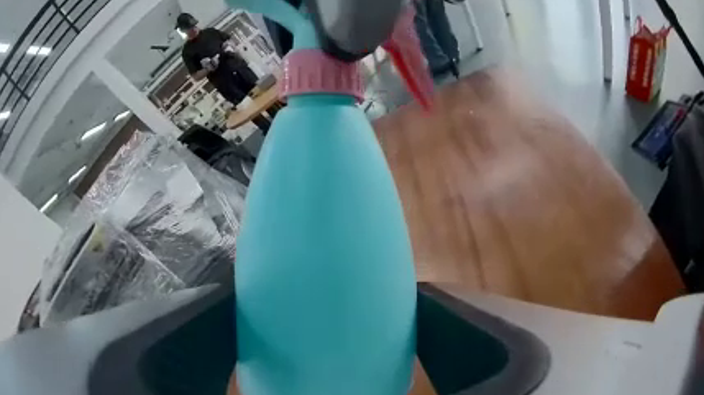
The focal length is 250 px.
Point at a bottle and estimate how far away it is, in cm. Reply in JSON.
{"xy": [325, 267], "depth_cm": 6.3}
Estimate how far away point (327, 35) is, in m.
0.065
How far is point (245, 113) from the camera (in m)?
1.520
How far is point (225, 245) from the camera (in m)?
0.567
